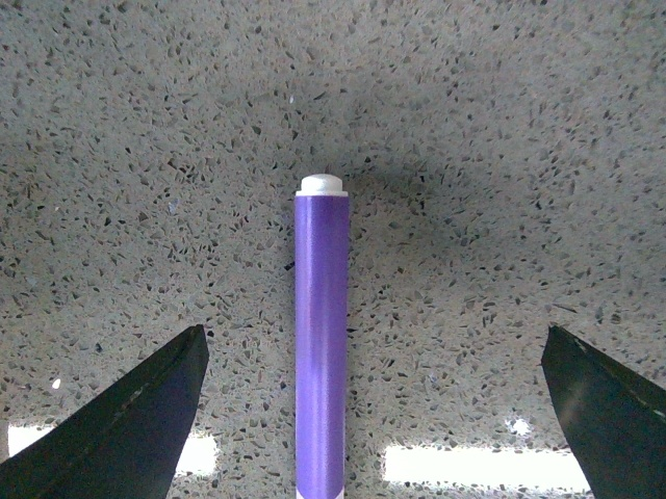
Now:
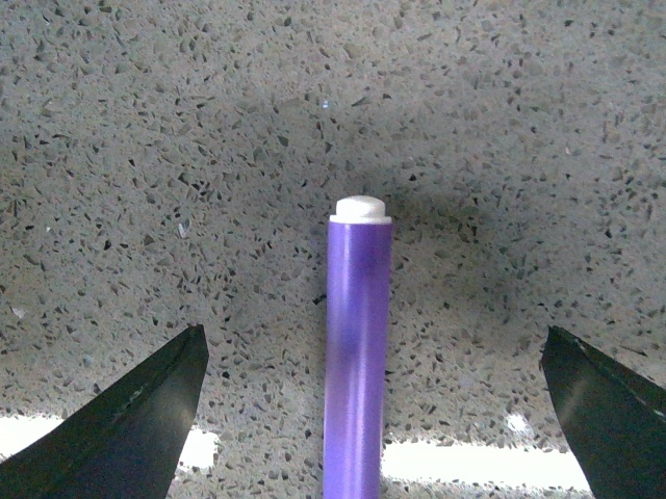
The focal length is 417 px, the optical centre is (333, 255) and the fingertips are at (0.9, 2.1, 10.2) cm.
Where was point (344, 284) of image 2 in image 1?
[309, 254]
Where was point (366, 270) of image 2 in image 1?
[327, 241]
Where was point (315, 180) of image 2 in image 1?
[284, 163]
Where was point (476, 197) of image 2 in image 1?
[422, 175]
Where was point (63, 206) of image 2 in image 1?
[70, 188]
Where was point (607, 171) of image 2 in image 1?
[534, 151]
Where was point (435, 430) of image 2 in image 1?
[394, 381]
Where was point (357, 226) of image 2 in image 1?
[317, 197]
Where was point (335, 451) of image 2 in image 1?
[305, 413]
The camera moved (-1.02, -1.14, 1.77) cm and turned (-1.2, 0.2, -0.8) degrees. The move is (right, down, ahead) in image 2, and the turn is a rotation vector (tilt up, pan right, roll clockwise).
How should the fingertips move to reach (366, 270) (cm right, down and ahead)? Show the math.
Match in image 1: (327, 241)
Lens distortion: small
Corrected for the turn = (327, 241) rotated by (1.2, -0.2, 0.8) degrees = (326, 232)
Disparity in x = 326 − 366 = -40 px
Pixels from centre = 326 − 333 = -7 px
Depth = (focal length × move right − pixels from centre × move ahead) / disparity = (417 × (-1.02) − (-7) × 1.77) / (-40) = (-425.34 − (-12.39)) / (-40) = -412.95 / (-40) = 10.3 cm
Right of the camera = (x − centre x) × depth / focal length = (366 − 333) × 10.3 / 417 = 0.8 cm
Down from the camera = (y − centre y) × depth / focal length = (270 − 255) × 10.3 / 417 = 0.4 cm
Offset = (right, down, depth) − fingertips = (0.8, 0.4, 10.3) − (0.9, 2.1, 10.2) = (-0.1, -1.7, 0.1) cm
Would the fingertips close on that exact spot? maybe
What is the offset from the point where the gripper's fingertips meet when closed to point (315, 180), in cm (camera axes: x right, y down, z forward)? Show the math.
Match in image 1: (284, 163)
Lens distortion: small
Corrected for the turn = (284, 163) rotated by (1.2, -0.2, 0.8) degrees = (284, 153)
Disparity in x = 284 − 315 = -31 px
Pixels from centre = 284 − 333 = -49 px
Depth = (focal length × move right − pixels from centre × move ahead) / disparity = (417 × (-1.02) − (-49) × 1.77) / (-31) = (-425.34 − (-86.73)) / (-31) = -338.61 / (-31) = 10.9 cm
Right of the camera = (x − centre x) × depth / focal length = (315 − 333) × 10.9 / 417 = -0.5 cm
Down from the camera = (y − centre y) × depth / focal length = (180 − 255) × 10.9 / 417 = -2.0 cm
Offset = (right, down, depth) − fingertips = (-0.5, -2.0, 10.9) − (0.9, 2.1, 10.2) = (-1.4, -4.1, 0.7) cm
Would the fingertips close on that exact spot? no
